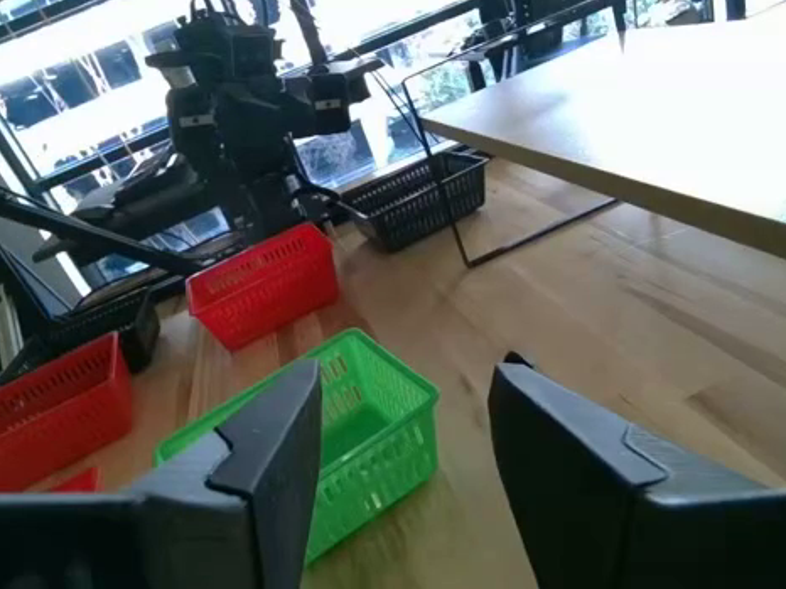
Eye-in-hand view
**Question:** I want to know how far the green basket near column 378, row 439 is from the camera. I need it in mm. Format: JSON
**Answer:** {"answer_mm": 283}

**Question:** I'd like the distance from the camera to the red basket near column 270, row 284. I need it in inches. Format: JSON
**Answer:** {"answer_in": 21.2}

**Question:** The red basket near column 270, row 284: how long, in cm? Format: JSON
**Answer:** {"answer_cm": 14.1}

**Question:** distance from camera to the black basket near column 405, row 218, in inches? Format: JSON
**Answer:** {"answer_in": 23.9}

